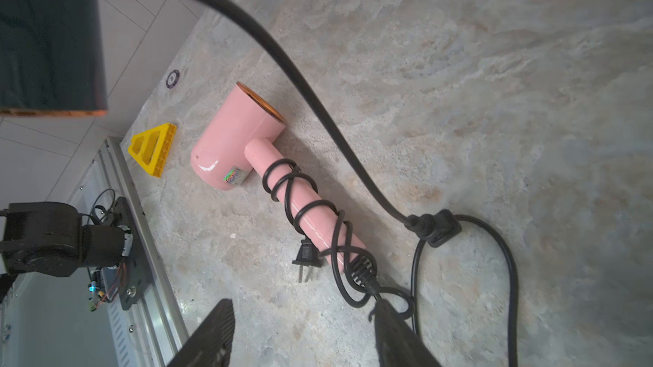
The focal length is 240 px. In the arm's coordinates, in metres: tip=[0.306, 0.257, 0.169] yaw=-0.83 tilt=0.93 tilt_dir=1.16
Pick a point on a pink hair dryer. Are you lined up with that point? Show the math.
Pink hair dryer: at (234, 148)
Where the gripper would land if lowered vertically: (377, 290)
Gap right in the image ≈ -0.140 m
Gap up in the image ≈ 0.135 m
Image right, in the arm's axes = (cos(yaw), sin(yaw)) = (cos(-0.83), sin(-0.83)) = (0.675, -0.738)
Image up, in the arm's axes = (-sin(yaw), cos(yaw)) = (0.738, 0.675)
Move = gap right × image right + gap up × image up = -0.140 × (0.675, -0.738) + 0.135 × (0.738, 0.675) = (0.005, 0.194) m
Goal = tip + move = (0.306, 0.257) + (0.005, 0.194) = (0.311, 0.451) m
Length of the move = √(0.005² + 0.194²) = 0.194 m
Lined up (within 0.02 m)? 0.194 ≥ 0.02, so no
